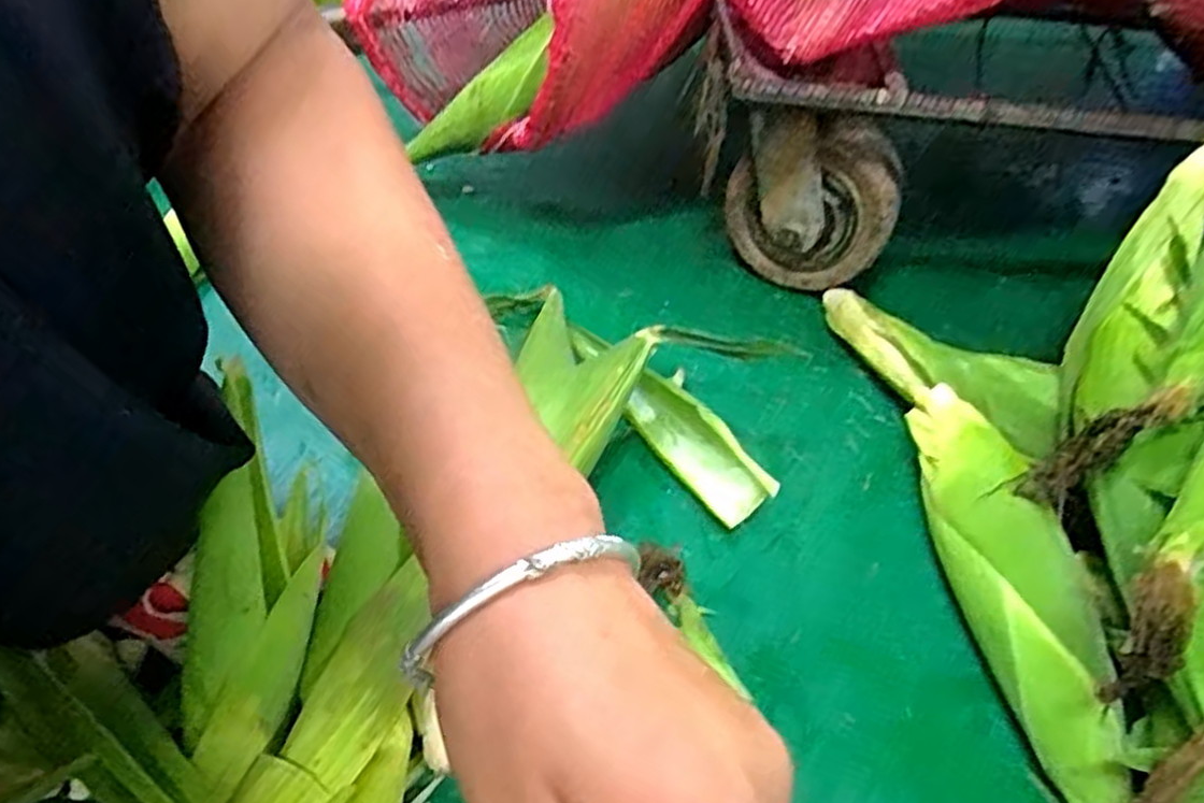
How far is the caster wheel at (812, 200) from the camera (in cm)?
61.5
